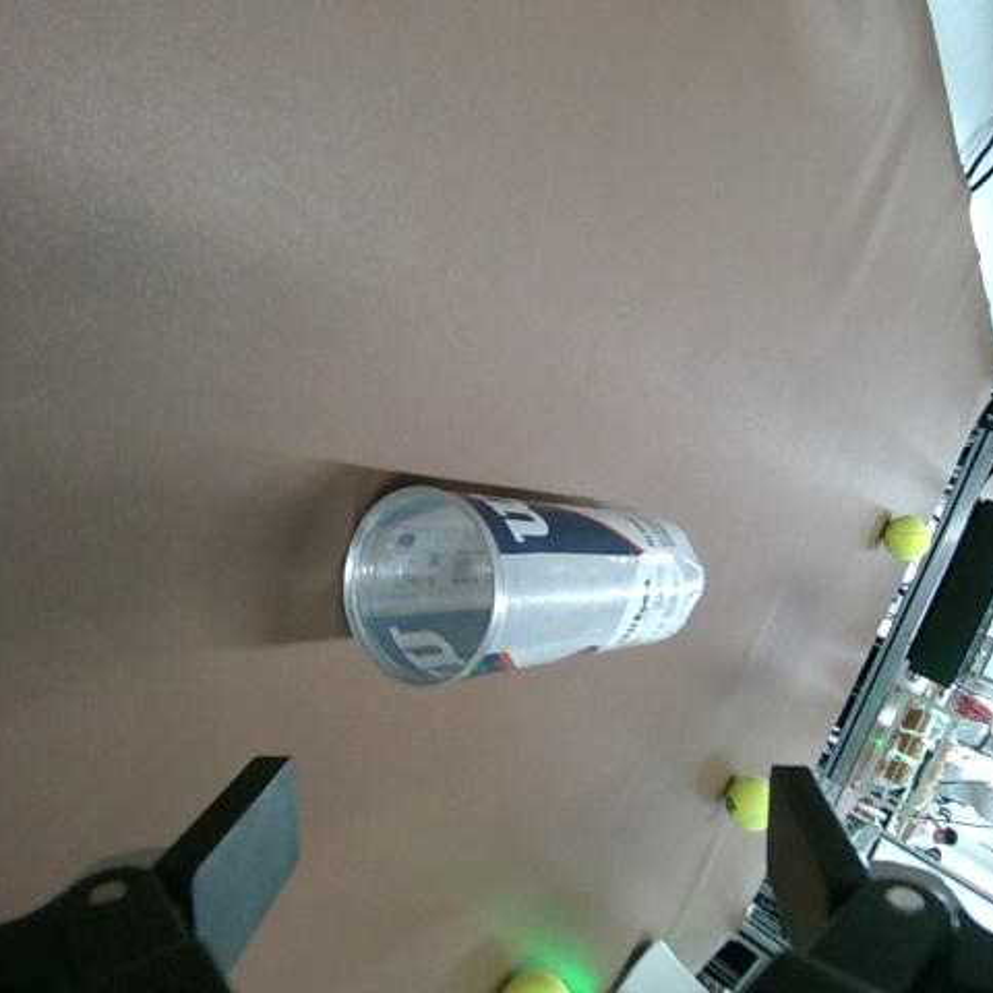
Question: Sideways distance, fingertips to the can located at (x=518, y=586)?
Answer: left 0.015 m

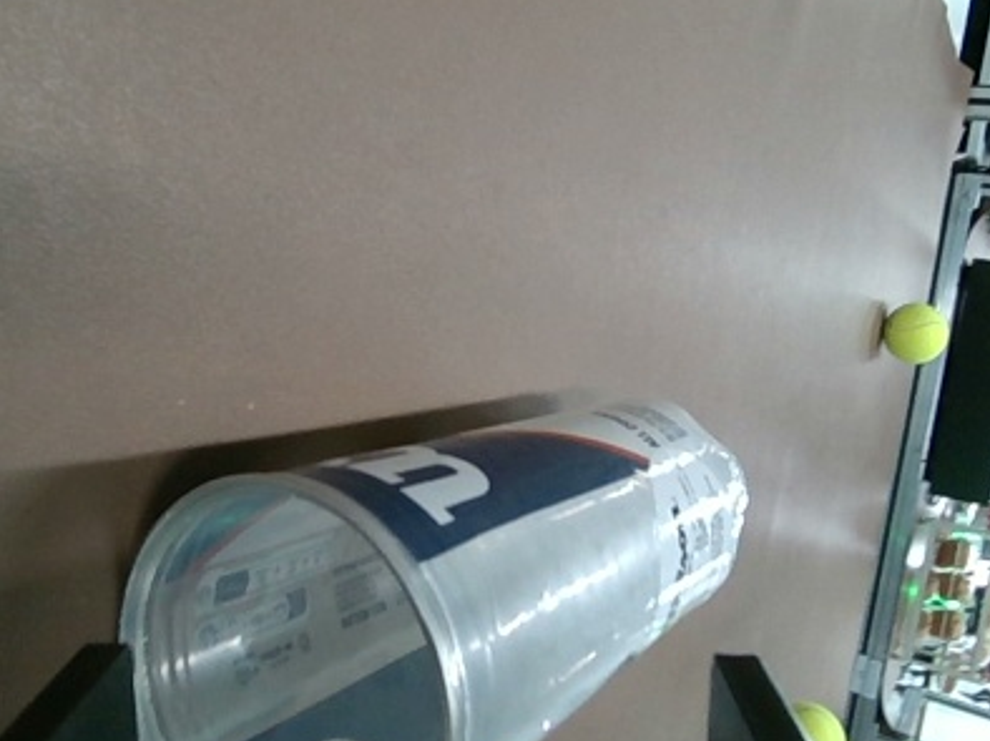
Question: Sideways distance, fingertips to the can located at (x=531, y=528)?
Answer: right 0.020 m

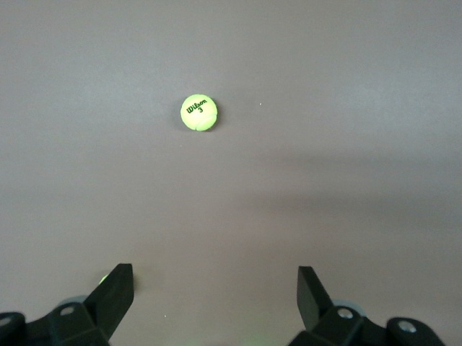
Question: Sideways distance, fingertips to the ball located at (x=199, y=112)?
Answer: left 0.052 m

